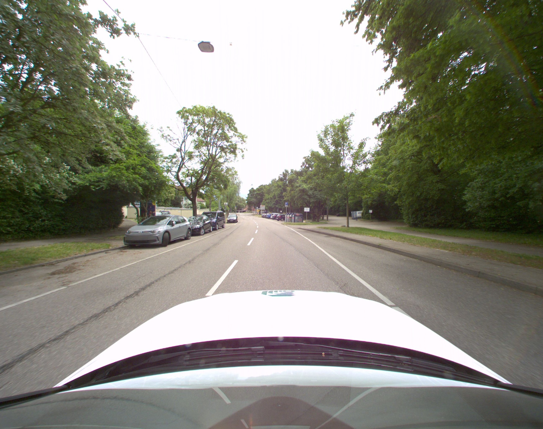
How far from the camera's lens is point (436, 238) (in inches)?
488

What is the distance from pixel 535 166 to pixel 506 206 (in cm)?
491

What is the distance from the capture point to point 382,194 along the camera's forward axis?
37.9 meters

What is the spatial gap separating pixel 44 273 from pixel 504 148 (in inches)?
571

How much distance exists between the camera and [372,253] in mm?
7693

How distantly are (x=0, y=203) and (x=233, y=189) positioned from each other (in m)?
47.6

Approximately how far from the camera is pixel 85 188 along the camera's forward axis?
12.9 metres

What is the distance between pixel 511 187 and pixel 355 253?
10.8 metres

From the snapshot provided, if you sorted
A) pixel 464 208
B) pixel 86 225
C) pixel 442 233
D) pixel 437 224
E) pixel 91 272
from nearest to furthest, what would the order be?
pixel 91 272
pixel 86 225
pixel 442 233
pixel 464 208
pixel 437 224

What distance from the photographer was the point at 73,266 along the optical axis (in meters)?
6.19

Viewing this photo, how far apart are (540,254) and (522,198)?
763 centimetres

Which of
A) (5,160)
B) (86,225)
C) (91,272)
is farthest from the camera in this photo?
(86,225)

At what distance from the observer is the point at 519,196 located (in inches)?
501

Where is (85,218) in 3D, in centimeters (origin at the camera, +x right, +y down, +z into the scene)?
(-1217, 34, 1306)

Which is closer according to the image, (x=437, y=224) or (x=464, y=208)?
(x=464, y=208)

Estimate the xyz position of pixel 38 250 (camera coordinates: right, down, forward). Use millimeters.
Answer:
(-8771, 1354, 7514)

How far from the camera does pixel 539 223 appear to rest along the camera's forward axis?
12.0 meters

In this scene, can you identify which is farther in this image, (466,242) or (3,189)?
(466,242)

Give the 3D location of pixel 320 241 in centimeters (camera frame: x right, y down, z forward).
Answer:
(242, 150, 1097)

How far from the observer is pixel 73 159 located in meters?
7.35

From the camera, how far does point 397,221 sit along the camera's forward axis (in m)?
36.2

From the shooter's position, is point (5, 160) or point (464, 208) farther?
point (464, 208)

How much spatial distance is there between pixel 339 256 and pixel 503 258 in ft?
15.9
